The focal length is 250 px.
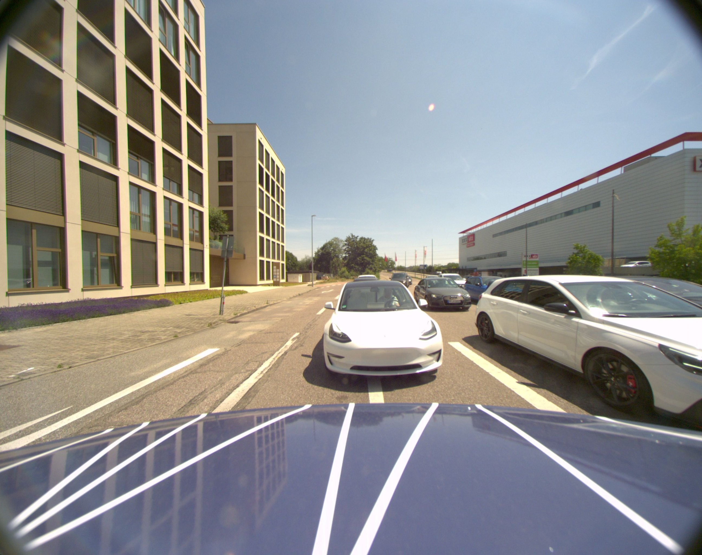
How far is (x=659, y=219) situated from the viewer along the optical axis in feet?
179

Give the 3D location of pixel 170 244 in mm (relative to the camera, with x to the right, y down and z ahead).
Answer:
(-13733, -2725, 18582)

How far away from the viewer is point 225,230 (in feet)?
109

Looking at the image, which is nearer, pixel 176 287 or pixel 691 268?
pixel 176 287

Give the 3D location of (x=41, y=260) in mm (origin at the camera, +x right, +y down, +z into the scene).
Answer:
(-14401, -896, 11405)

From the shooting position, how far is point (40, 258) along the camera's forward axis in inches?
449

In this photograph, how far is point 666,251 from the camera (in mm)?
25846

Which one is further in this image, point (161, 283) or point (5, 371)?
point (161, 283)

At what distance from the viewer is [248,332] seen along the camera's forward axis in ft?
27.1

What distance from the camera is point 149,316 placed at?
10.7m

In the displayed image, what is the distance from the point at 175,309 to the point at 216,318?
13.0ft

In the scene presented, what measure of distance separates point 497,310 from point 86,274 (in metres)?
19.2

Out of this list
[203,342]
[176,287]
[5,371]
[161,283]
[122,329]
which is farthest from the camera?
[176,287]

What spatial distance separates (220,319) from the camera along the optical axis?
10.3 meters

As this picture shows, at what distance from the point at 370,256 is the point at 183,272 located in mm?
60628

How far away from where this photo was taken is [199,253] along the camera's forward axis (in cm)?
2213

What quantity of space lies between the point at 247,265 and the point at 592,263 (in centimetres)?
5016

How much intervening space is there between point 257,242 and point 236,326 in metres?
28.1

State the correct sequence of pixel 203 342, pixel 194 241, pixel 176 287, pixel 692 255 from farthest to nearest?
pixel 692 255, pixel 194 241, pixel 176 287, pixel 203 342

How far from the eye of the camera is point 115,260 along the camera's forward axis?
48.0 ft

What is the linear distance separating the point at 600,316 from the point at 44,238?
1997 centimetres

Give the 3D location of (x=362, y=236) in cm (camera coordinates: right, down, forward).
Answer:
(337, -1393, 7953)

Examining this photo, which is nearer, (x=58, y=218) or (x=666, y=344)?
(x=666, y=344)
